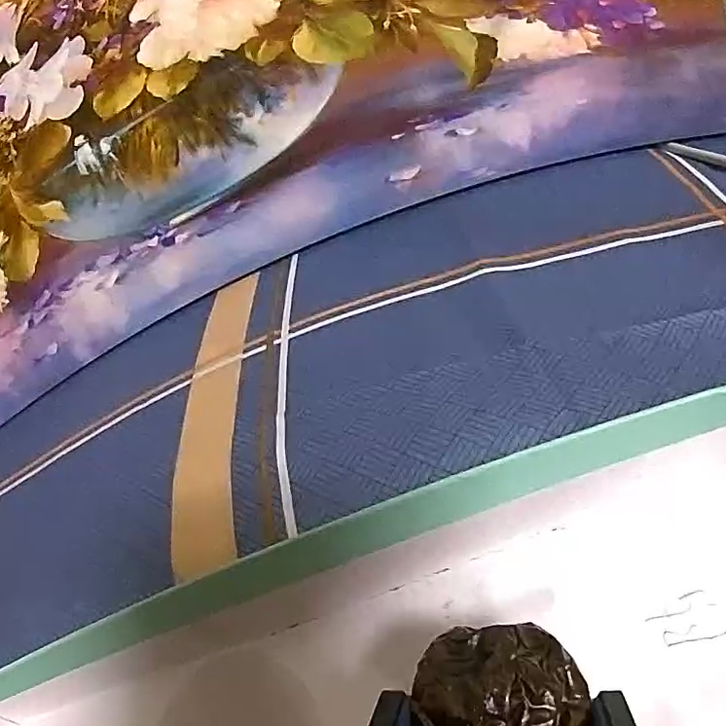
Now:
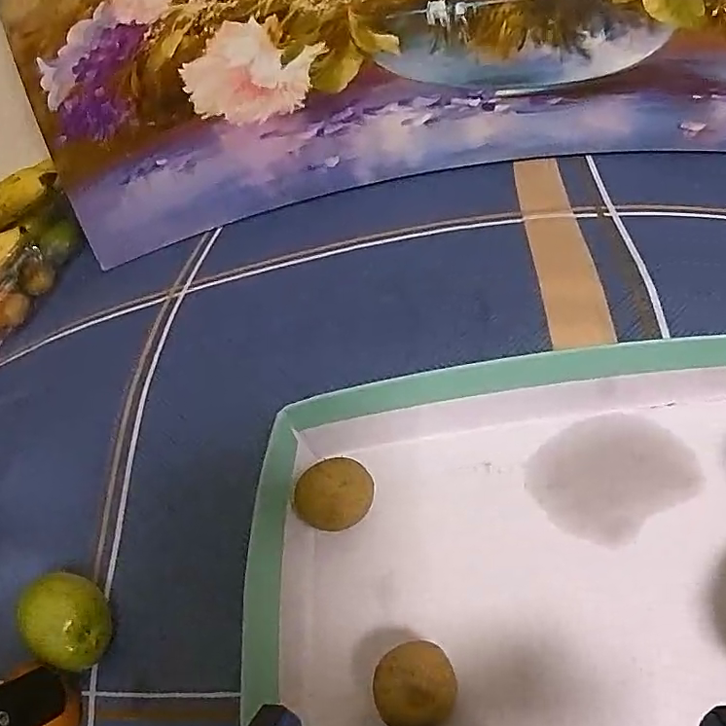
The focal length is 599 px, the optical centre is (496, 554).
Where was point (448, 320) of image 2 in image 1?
[100, 548]
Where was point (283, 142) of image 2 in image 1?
[6, 342]
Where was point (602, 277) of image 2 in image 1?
[236, 450]
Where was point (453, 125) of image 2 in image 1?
[143, 273]
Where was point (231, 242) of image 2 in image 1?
out of view
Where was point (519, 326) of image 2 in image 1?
[150, 548]
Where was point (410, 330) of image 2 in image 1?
[74, 565]
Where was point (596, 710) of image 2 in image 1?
out of view
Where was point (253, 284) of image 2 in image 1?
out of view
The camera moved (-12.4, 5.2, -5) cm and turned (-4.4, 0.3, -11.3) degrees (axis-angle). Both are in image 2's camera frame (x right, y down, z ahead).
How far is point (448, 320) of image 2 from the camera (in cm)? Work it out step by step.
In image 1: (100, 548)
Lens distortion: too large to triangulate
Depth: about 23.6 cm
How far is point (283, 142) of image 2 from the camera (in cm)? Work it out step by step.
In image 1: (6, 342)
Lens distortion: too large to triangulate
Depth: about 27.5 cm
